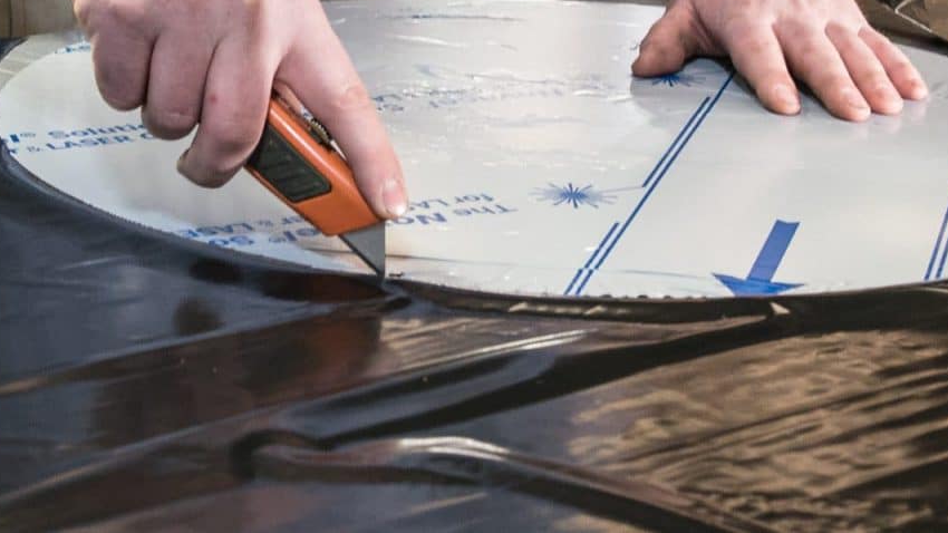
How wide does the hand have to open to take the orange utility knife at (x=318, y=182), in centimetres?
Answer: approx. 3.4 centimetres
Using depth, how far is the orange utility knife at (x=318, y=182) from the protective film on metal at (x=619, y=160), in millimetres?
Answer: approx. 232 millimetres
